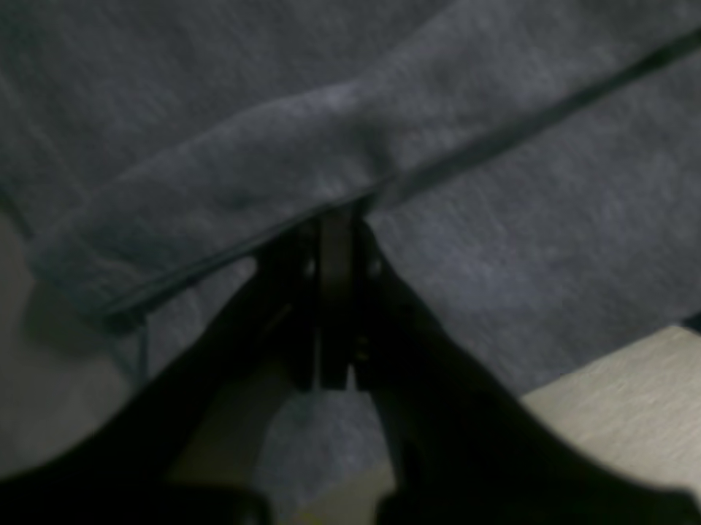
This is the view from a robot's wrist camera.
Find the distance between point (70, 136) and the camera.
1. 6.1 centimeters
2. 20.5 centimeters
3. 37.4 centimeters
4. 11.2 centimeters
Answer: 4
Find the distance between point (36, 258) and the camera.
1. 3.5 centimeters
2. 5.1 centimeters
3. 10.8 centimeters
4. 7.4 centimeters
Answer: 3
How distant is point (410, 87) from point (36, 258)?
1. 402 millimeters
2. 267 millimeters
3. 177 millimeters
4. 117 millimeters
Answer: 4
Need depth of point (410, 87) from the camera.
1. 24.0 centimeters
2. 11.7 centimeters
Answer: 2
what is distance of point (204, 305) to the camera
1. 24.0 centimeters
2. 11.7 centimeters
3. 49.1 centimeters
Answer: 2
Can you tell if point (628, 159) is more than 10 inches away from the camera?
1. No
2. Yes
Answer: 1
